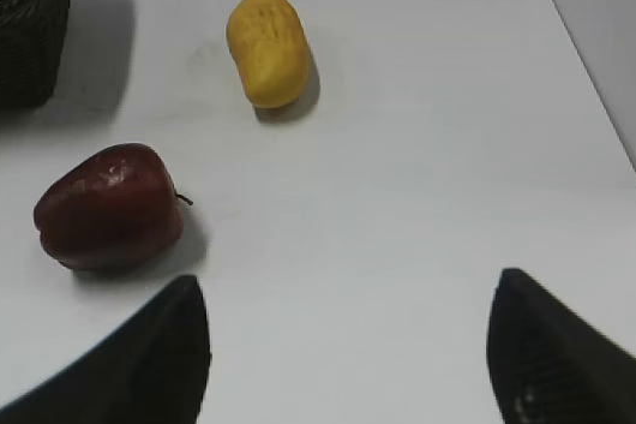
The gripper tips — how far from the red apple seen at column 108, row 208? Reply in plain English.
Answer: Around 0.275 meters, I'd say.
Determine the left-right offset of the orange-yellow mango-like fruit seen at column 267, row 48 from the fingertips. Reply in plain English.
Answer: Roughly 0.061 meters to the left.
Given the gripper's current pointing direction, how far ahead of the fingertips is the orange-yellow mango-like fruit seen at column 267, row 48? Reply in plain English.
Answer: That'd be 0.377 meters.
